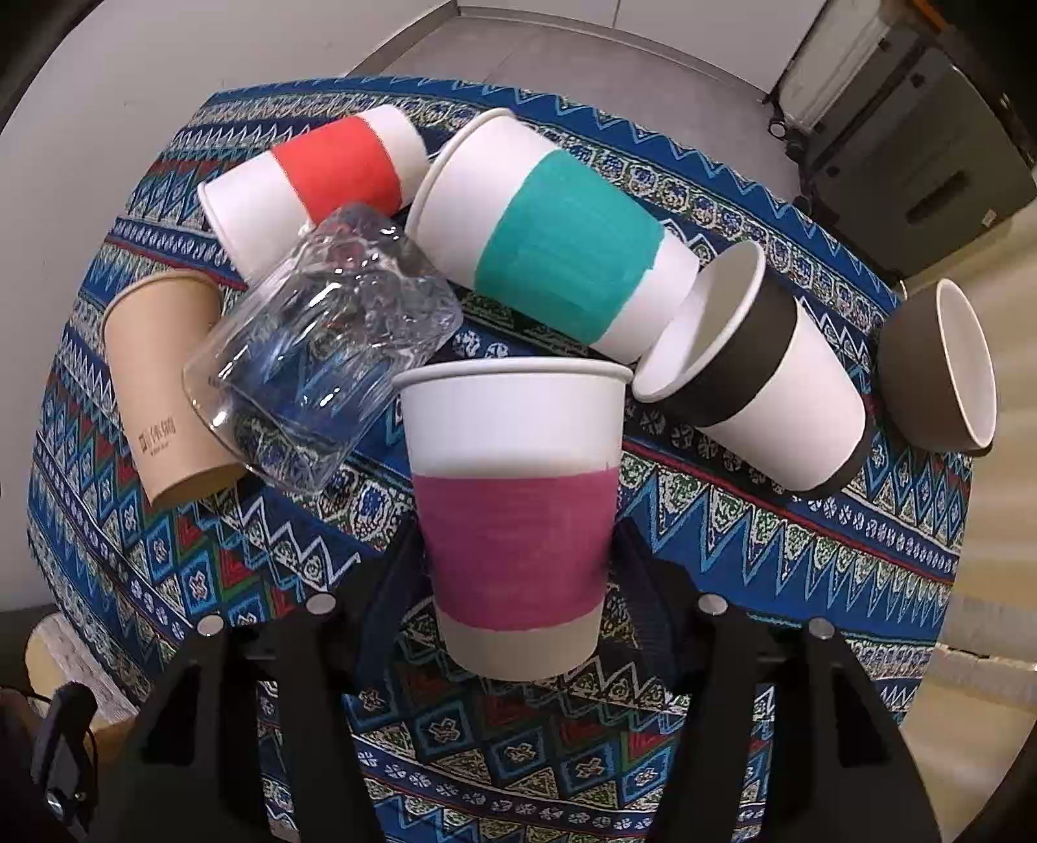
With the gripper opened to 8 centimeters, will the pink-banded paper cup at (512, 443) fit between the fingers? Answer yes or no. yes
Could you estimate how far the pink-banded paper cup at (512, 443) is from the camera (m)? Maybe 0.093 meters.
